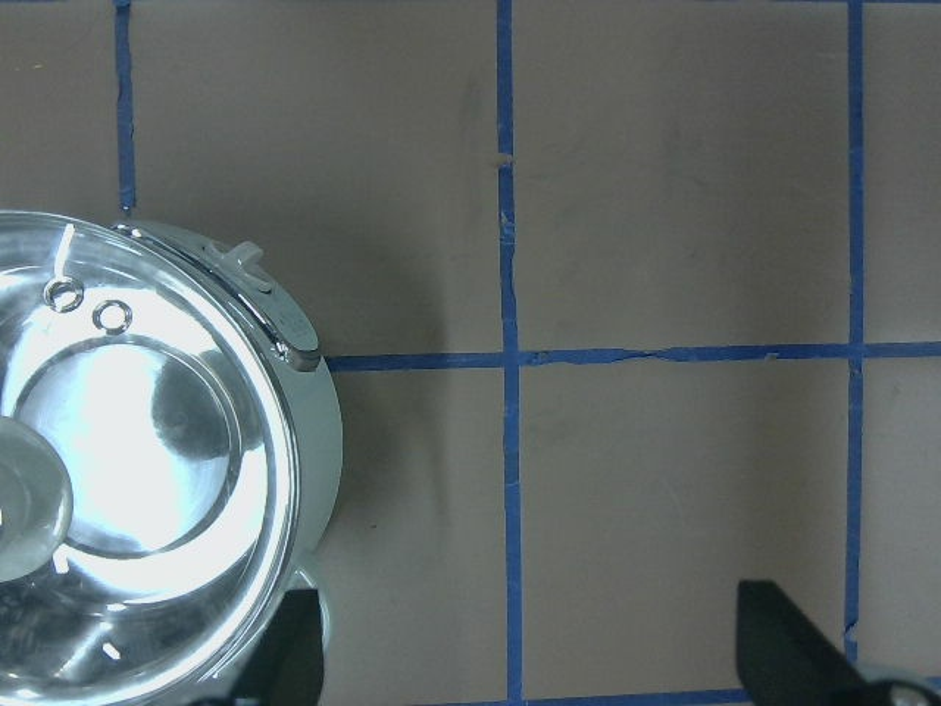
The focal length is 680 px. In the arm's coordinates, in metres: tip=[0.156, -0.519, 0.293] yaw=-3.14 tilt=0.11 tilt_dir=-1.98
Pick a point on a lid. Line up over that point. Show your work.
Lid: at (133, 366)
Spot straight below the gripper: (474, 445)
Gap right in the picture: about -0.202 m
Gap up in the picture: about 0.055 m
Picture right, in the arm's axes = (cos(yaw), sin(yaw)) = (cos(-3.14), sin(-3.14)) = (-1.000, -0.002)
Picture up, in the arm's axes = (-sin(yaw), cos(yaw)) = (0.002, -1.000)
Move = gap right * picture right + gap up * picture up = -0.202 * (-1.000, -0.002) + 0.055 * (0.002, -1.000) = (0.202, -0.055) m
Target = tip + move = (0.156, -0.519) + (0.202, -0.055) = (0.358, -0.574) m
Length of the move = sqrt(0.202^2 + (-0.055)^2) = 0.209 m
Already lined up (within 0.02 m)? 0.209 >= 0.02, so no
